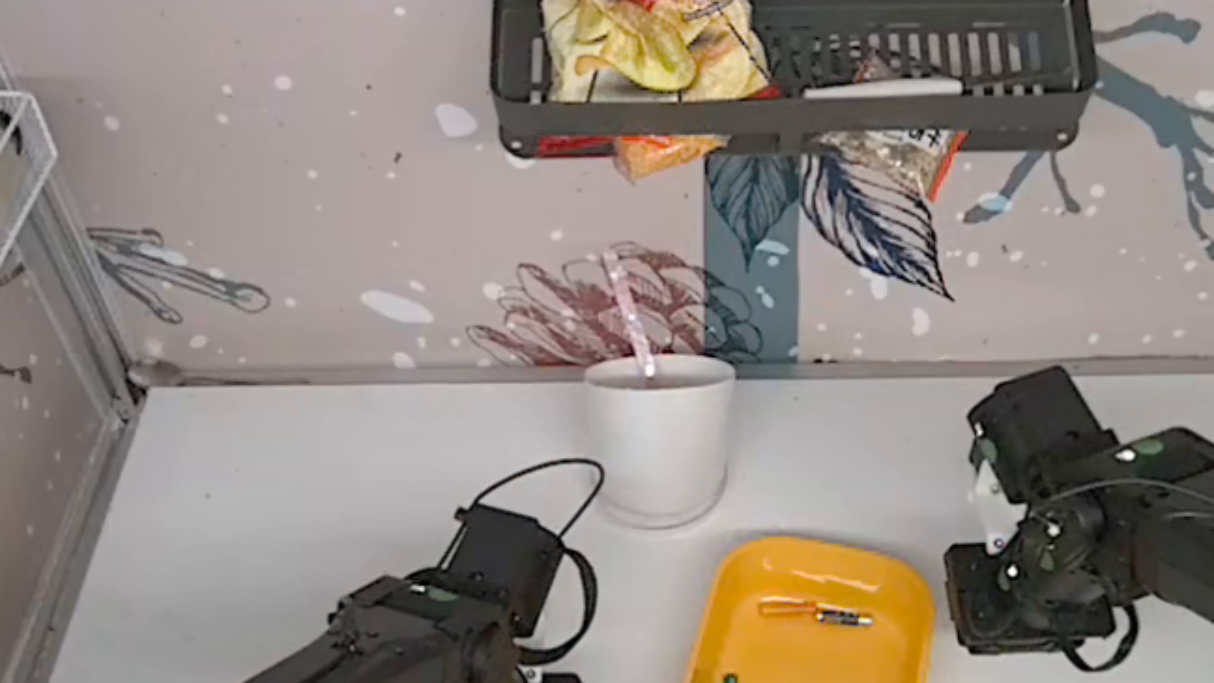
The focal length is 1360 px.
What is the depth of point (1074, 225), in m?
1.195
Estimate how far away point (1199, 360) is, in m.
1.289
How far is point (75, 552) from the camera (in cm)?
118.2
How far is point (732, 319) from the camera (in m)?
1.252
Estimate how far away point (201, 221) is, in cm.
117.6
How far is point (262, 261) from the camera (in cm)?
120.7
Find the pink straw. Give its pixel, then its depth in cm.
(620, 283), 109.4 cm
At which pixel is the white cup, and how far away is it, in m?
(655, 431), 1.041 m
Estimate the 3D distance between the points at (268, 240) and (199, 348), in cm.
14.7
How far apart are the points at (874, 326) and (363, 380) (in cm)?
47.5
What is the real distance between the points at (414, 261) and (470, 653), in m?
0.602
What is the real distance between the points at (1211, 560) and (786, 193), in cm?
62.6
